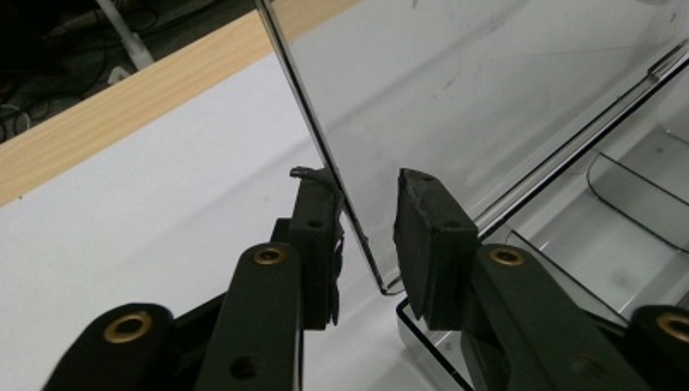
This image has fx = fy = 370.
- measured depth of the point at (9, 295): 0.193 m
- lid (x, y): (494, 79)
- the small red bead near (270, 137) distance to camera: No small red bead in this image
